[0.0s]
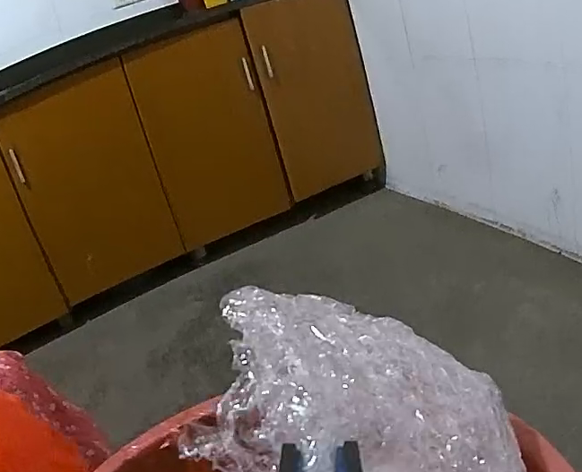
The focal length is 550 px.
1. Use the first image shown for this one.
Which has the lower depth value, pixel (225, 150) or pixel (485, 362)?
Pixel (485, 362)
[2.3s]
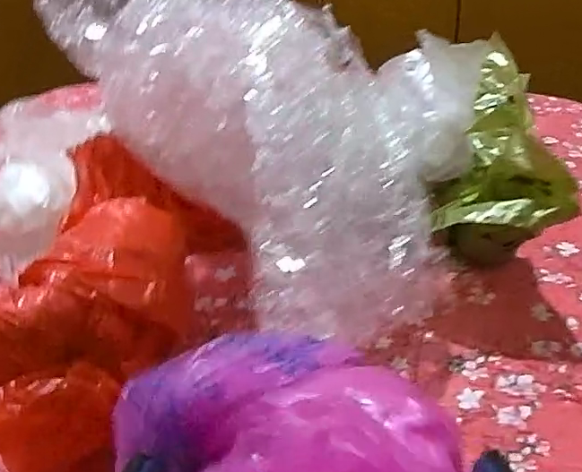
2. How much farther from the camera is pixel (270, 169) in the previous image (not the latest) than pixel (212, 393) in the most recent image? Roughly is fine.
1.7 m
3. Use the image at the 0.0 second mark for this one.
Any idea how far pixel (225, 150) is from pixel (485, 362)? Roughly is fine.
1.0 m
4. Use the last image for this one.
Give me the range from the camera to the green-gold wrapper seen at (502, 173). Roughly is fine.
0.2 m
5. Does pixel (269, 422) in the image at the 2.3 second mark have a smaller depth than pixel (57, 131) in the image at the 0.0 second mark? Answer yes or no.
Yes
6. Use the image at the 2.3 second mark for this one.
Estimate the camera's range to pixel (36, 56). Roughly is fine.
1.7 m
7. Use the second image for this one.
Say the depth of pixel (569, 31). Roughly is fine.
1.4 m
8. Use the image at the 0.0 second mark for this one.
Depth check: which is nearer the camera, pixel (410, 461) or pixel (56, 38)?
Pixel (410, 461)
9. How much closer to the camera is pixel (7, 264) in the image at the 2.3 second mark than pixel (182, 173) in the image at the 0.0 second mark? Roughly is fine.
1.4 m
